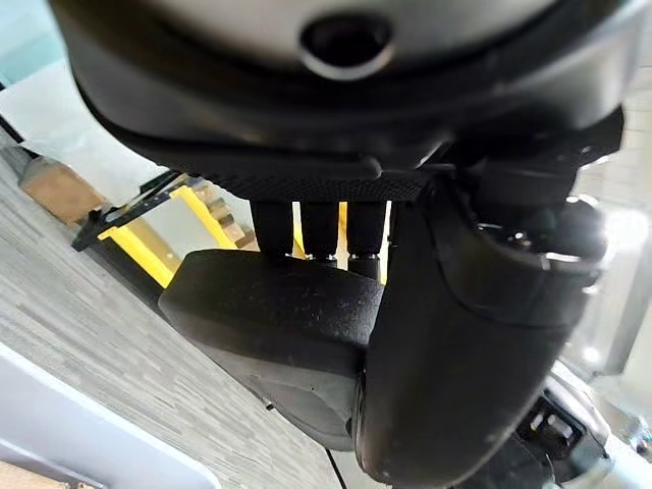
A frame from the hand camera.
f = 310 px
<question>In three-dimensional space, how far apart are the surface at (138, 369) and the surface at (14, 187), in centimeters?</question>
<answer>I'd say 78.7 cm.</answer>
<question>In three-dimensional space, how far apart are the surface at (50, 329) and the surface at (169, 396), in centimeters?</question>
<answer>I'd say 50.0 cm.</answer>
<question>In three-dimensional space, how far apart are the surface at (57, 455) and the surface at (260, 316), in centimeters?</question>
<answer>I'd say 41.9 cm.</answer>
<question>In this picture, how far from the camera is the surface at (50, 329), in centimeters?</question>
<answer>Approximately 87.1 cm.</answer>
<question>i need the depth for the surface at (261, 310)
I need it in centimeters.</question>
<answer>Close to 11.5 cm.</answer>
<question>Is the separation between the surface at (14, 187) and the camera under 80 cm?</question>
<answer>no</answer>
